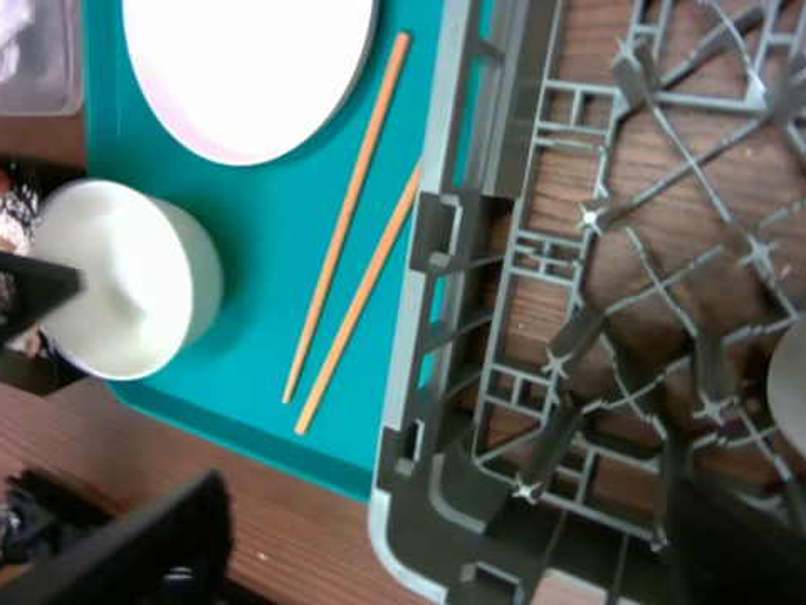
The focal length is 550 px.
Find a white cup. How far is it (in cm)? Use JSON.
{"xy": [118, 234], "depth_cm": 35.9}
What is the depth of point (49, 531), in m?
0.478
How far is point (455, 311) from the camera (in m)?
0.238
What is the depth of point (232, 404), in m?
0.392
